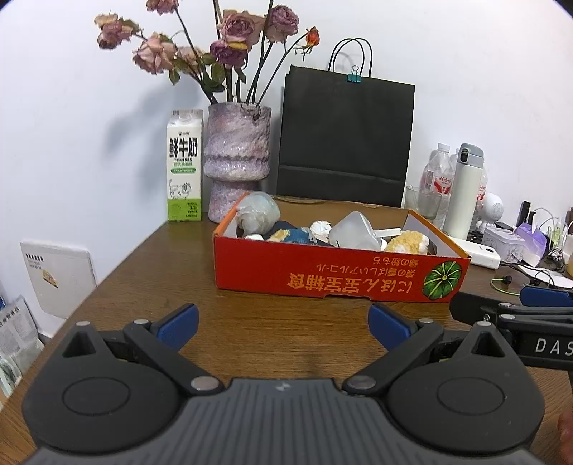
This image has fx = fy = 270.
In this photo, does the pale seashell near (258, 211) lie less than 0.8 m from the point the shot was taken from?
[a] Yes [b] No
[a]

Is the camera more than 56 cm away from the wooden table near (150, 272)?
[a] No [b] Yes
[a]

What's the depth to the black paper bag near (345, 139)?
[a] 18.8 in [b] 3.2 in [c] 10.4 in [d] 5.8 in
[a]

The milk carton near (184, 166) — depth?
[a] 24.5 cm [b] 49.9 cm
[b]

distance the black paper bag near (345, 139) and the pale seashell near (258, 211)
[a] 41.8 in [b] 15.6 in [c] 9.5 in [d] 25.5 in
[c]

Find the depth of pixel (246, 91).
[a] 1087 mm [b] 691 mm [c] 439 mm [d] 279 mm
[c]

